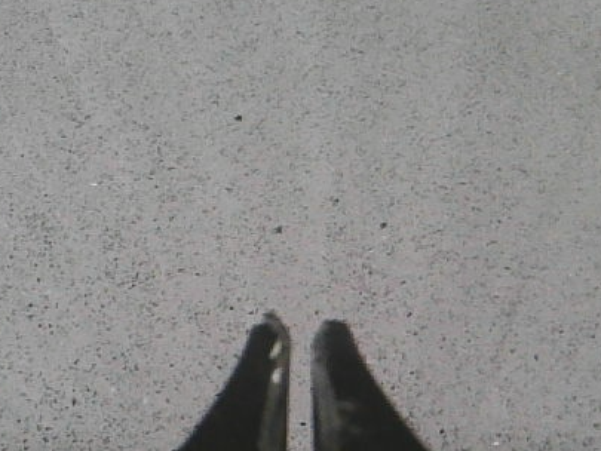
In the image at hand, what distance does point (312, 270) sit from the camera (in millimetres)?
403

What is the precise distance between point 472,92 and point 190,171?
0.623ft

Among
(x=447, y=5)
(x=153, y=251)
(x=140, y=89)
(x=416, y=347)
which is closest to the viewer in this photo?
(x=416, y=347)

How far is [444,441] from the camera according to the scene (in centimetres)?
34.8

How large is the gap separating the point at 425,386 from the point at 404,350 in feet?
0.067

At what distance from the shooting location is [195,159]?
0.453 m

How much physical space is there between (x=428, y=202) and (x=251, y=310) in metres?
0.122

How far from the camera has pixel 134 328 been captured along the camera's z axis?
15.30 inches

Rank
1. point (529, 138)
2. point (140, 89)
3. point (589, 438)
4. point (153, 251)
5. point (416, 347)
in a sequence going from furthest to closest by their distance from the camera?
point (140, 89)
point (529, 138)
point (153, 251)
point (416, 347)
point (589, 438)

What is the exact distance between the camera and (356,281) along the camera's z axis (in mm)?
398

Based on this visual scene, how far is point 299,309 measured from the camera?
0.390 m

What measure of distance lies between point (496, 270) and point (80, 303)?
0.741ft

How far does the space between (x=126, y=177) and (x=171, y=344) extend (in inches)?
4.69

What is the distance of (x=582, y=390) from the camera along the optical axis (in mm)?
358

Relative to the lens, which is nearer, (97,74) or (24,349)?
(24,349)

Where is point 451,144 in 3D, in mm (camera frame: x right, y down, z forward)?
(94, -50, 449)

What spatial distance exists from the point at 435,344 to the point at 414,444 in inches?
11.91

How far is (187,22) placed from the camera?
1.730 feet

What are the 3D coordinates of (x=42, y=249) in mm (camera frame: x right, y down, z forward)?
(-149, 14, 420)

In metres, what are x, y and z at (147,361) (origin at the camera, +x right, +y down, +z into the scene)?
(-0.078, 0.069, 0.377)

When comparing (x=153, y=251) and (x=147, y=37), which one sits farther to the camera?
(x=147, y=37)

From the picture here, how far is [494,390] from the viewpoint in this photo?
14.16 inches

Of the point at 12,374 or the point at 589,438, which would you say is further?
the point at 12,374
